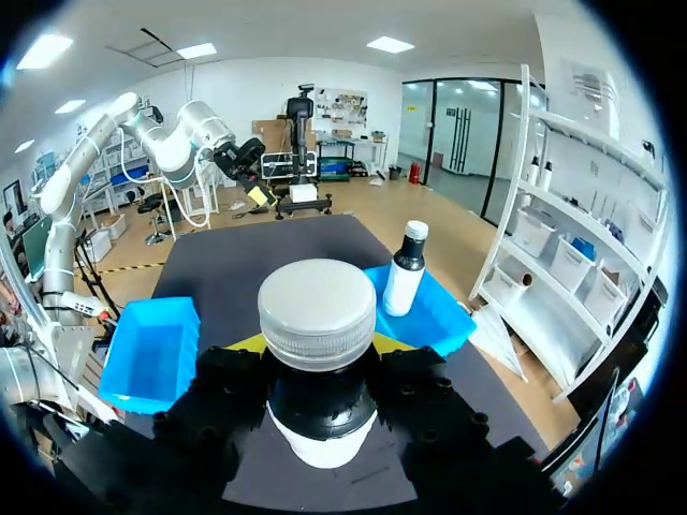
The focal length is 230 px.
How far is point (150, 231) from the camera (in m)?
2.270
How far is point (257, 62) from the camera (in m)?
2.936
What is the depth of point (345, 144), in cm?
410.0
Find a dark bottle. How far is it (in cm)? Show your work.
Pixel: (404, 268)
Opposite edges: (390, 264), (423, 272)
Apparent size = √((423 − 390)² + (272 − 264)²) = 34 px
Physical size ≈ 6.3 cm
Distance from the camera = focal length × physical size ÷ apparent size = 230 × 6.3 ÷ 34 = 42.6 cm
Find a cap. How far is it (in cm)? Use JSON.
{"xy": [318, 309], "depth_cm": 7.5}
